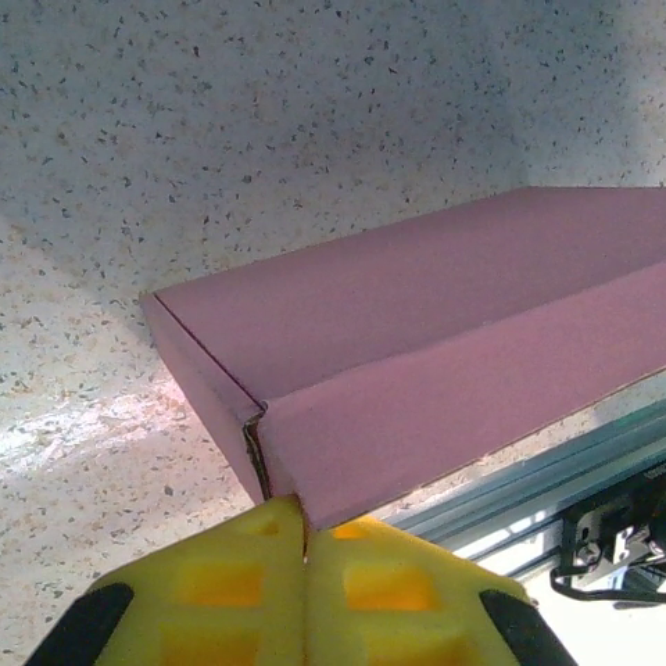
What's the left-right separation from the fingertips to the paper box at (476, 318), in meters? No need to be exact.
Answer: right 0.04 m
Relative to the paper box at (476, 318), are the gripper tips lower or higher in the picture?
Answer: lower
